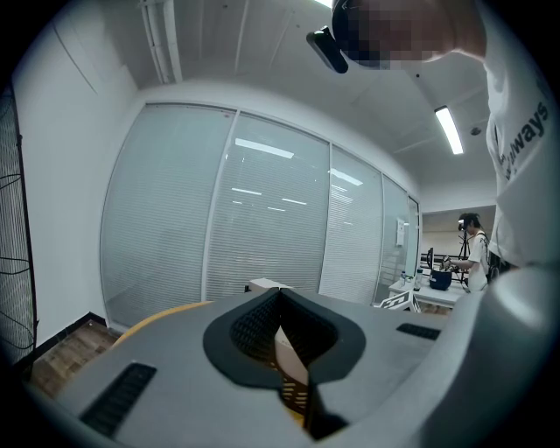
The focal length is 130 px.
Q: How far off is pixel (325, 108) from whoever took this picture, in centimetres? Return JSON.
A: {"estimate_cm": 147.3}
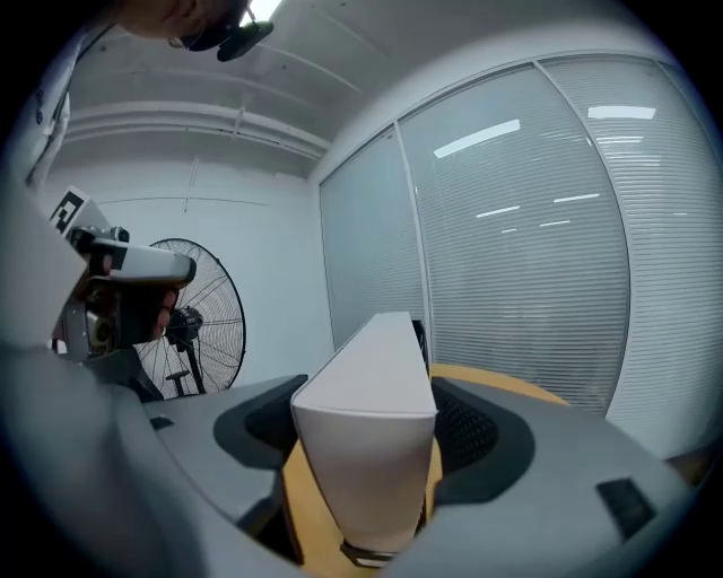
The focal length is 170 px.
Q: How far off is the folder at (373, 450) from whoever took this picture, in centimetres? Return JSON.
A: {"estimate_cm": 5.9}
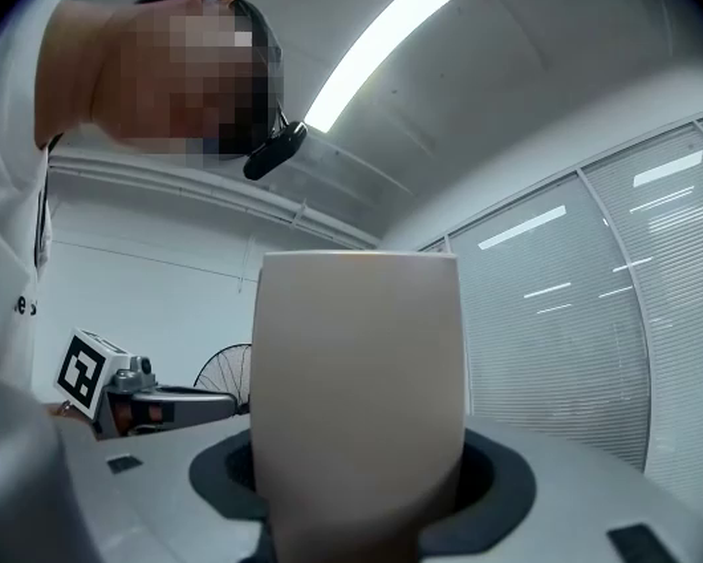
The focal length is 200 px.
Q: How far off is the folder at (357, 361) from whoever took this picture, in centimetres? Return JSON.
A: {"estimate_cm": 6.4}
